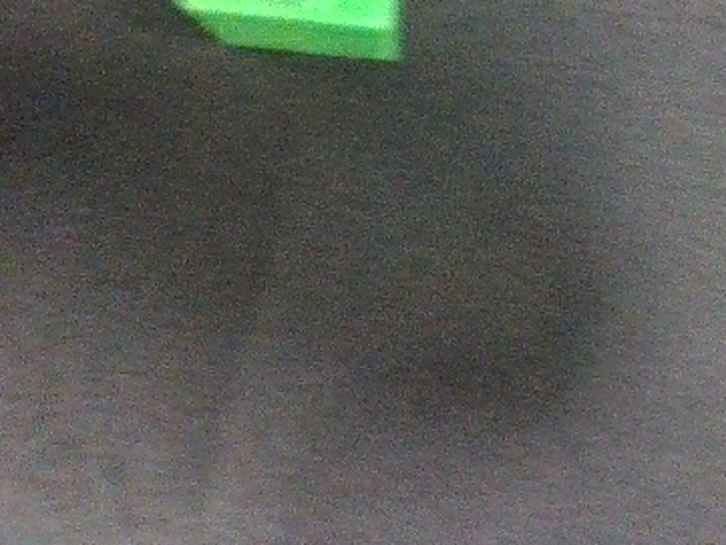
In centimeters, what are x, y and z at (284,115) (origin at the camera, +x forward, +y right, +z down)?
(21.7, -1.4, -2.8)

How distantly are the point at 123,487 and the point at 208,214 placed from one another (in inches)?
1.99

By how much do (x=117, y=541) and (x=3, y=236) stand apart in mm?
58

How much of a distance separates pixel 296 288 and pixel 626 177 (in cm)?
6.2

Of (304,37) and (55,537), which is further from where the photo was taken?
(55,537)

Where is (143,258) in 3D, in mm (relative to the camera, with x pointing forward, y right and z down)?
(220, -39, -3)

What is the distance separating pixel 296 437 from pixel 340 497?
0.01 meters

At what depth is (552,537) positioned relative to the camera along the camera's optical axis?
0.718 feet

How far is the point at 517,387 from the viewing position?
21.7 centimetres

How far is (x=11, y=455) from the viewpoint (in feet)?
0.73

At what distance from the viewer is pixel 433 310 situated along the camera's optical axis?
0.22m

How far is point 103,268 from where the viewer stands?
0.722 ft

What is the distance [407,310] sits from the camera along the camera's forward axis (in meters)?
0.22

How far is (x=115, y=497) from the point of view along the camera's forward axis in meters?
0.22

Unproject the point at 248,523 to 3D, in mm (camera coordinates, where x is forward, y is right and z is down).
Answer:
(222, -20, 44)

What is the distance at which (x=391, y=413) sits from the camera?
0.22 meters

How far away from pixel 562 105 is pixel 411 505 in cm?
7.6

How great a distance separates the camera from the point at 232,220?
0.22 m

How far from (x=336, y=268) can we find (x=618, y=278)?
50 mm

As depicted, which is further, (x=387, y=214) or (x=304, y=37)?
(x=387, y=214)
